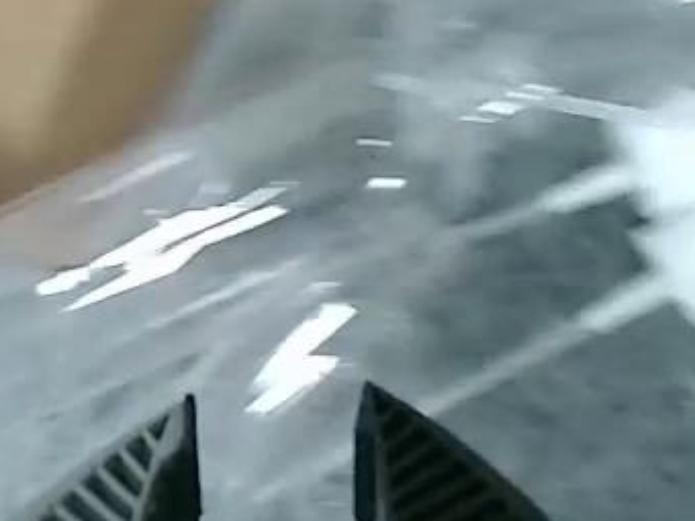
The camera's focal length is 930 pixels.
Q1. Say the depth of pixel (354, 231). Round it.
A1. 21 centimeters.

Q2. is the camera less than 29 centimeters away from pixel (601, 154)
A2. Yes.

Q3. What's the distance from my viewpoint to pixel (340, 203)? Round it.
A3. 21 centimeters.

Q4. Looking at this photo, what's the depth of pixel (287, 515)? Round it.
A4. 21 centimeters.

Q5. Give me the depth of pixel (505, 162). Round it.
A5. 20 centimeters.

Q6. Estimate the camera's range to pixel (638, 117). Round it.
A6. 19 centimeters.

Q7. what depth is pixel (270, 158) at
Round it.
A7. 21 centimeters.

